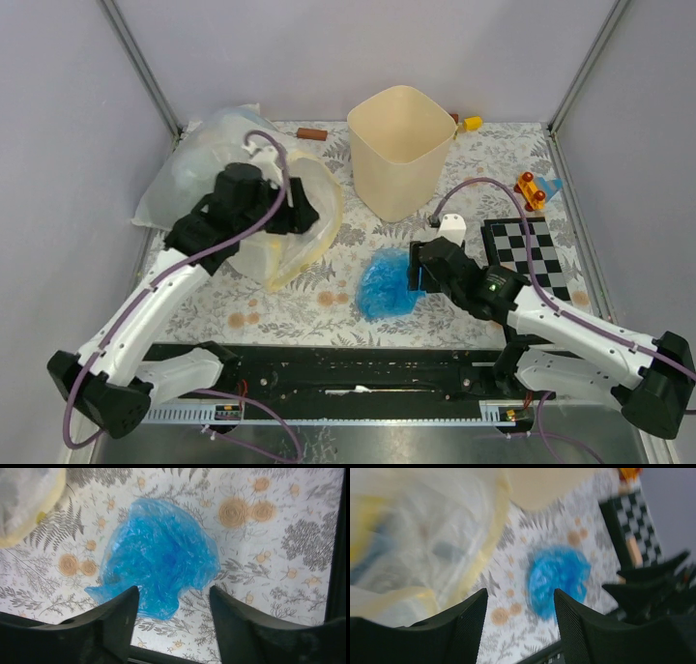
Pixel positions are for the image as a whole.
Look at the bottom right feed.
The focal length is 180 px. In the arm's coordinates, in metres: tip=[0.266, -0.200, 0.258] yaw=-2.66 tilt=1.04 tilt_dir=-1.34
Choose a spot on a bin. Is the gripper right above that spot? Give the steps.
Bin: at (441, 533)
Spot straight below the gripper: (477, 588)
Error right in the picture ≈ -0.074 m
Error up in the picture ≈ 0.103 m
Picture right, in the arm's axes = (cos(yaw), sin(yaw)) = (cos(-2.66), sin(-2.66)) = (-0.886, -0.463)
Picture up, in the arm's axes = (-sin(yaw), cos(yaw)) = (0.463, -0.886)
Move = error right × picture right + error up × picture up = -0.074 × (-0.886, -0.463) + 0.103 × (0.463, -0.886) = (0.113, -0.057) m
Target = tip + move = (0.266, -0.200) + (0.113, -0.057) = (0.379, -0.257) m
Distance to move = √(0.113² + (-0.057)²) = 0.127 m
Lined up (within 0.02 m)? 0.127 ≥ 0.02, so no
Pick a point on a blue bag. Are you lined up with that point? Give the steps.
Blue bag: at (558, 576)
Spot straight below the gripper: (477, 588)
Error right in the picture ≈ 0.185 m
Error up in the picture ≈ 0.028 m
Picture right, in the arm's axes = (cos(yaw), sin(yaw)) = (cos(-2.66), sin(-2.66)) = (-0.886, -0.463)
Picture up, in the arm's axes = (-sin(yaw), cos(yaw)) = (0.463, -0.886)
Move = error right × picture right + error up × picture up = 0.185 × (-0.886, -0.463) + 0.028 × (0.463, -0.886) = (-0.151, -0.110) m
Target = tip + move = (0.266, -0.200) + (-0.151, -0.110) = (0.115, -0.310) m
Distance to move = √((-0.151)² + (-0.110)²) = 0.187 m
Lined up (within 0.02 m)? 0.187 ≥ 0.02, so no
